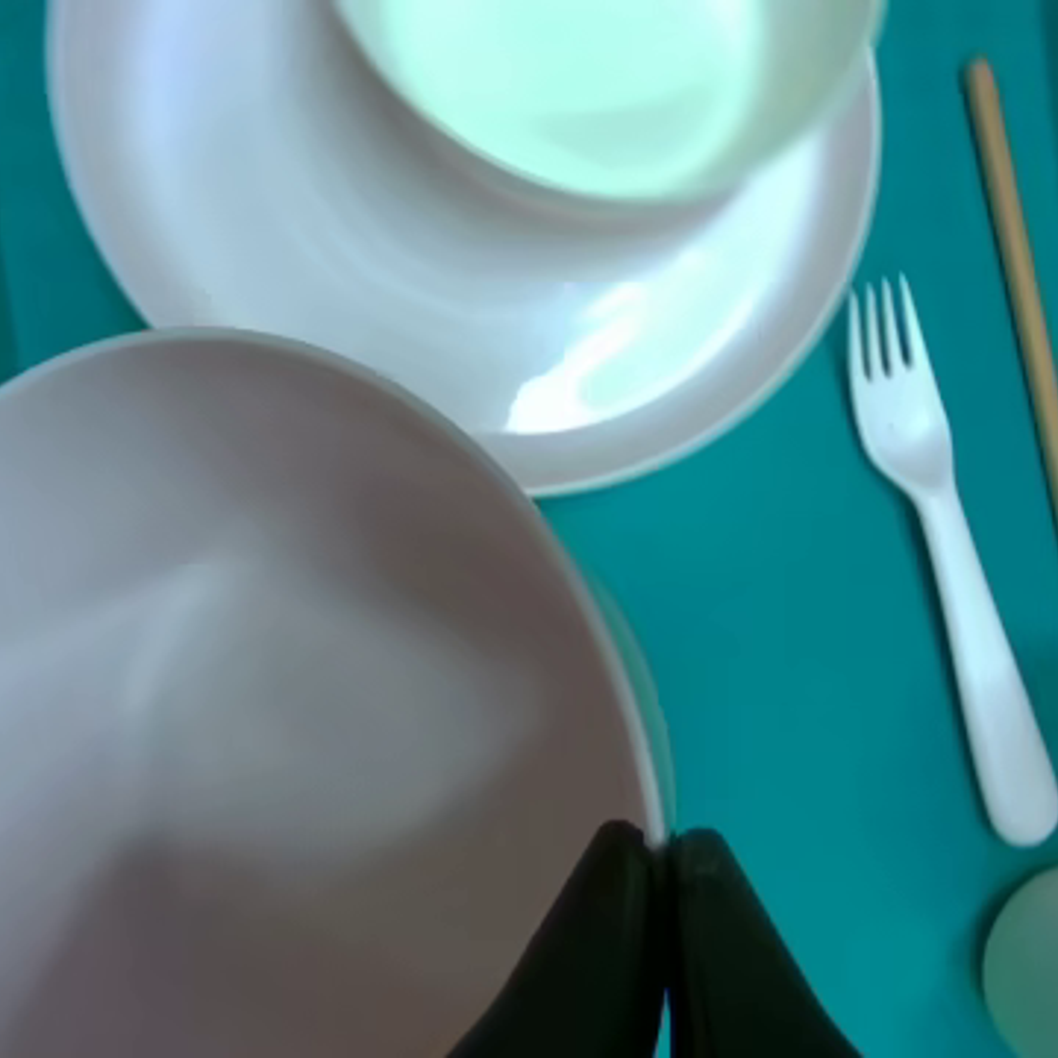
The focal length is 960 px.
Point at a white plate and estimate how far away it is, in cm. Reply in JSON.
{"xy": [595, 333], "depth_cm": 23.7}
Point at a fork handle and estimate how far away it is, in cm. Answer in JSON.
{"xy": [1021, 794], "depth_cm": 26.4}
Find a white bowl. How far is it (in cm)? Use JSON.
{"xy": [218, 750], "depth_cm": 16.7}
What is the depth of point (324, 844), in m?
0.168
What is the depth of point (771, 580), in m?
0.255
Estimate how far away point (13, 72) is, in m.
0.216
